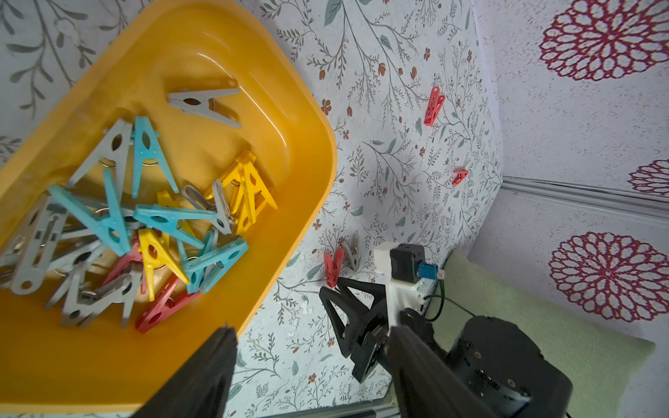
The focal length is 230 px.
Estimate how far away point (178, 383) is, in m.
0.063
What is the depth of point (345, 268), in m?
0.371
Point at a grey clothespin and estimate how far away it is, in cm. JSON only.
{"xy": [193, 102], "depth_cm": 18.1}
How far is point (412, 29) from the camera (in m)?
0.329
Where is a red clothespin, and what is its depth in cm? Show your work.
Location: (435, 103)
Edges: (428, 125), (440, 89)
Size in pixels = √((440 - 428)² + (125 - 89)²) = 38 px
Real size ≈ 6.2 cm
Depth = focal length × real size / size in pixels = 230 × 6.2 / 38 = 37.5 cm
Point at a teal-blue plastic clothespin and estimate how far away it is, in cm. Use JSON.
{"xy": [108, 227], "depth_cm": 15.6}
